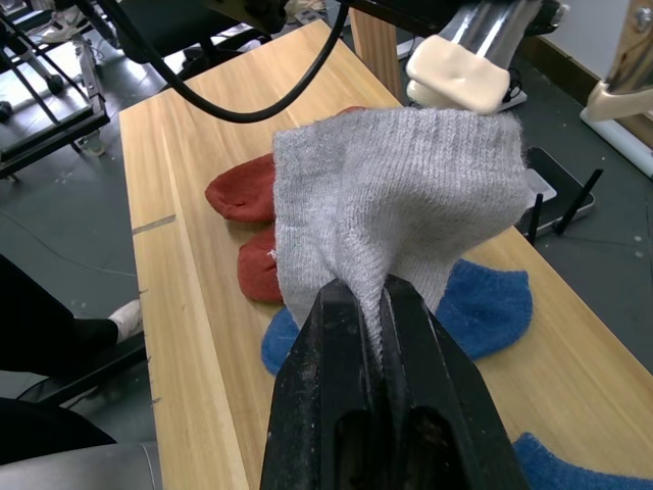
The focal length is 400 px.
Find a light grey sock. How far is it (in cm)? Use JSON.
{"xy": [398, 195], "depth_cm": 8.3}
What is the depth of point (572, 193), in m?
0.92
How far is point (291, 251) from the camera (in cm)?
10.8
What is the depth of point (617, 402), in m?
0.22
